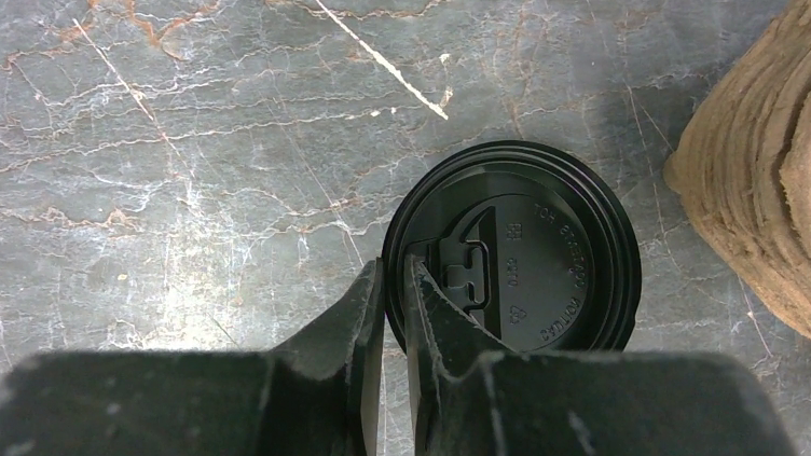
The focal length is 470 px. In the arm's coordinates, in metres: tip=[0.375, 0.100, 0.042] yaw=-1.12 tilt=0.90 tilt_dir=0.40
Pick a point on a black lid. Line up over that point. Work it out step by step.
Black lid: at (513, 221)
Where the gripper would land: (391, 265)
Gap right in the picture ≈ 0.044 m
Gap up in the picture ≈ 0.015 m
Picture right, in the arm's axes = (cos(yaw), sin(yaw)) = (cos(-1.12), sin(-1.12)) = (0.436, -0.900)
Picture up, in the arm's axes = (-sin(yaw), cos(yaw)) = (0.900, 0.436)
Move = gap right × picture right + gap up × picture up = 0.044 × (0.436, -0.900) + 0.015 × (0.900, 0.436) = (0.033, -0.033) m
Target = tip + move = (0.375, 0.100) + (0.033, -0.033) = (0.408, 0.067) m
Length of the move = √(0.033² + (-0.033)²) = 0.047 m
Lined up before moving (within 0.02 m)? 0.047 ≥ 0.02, so no
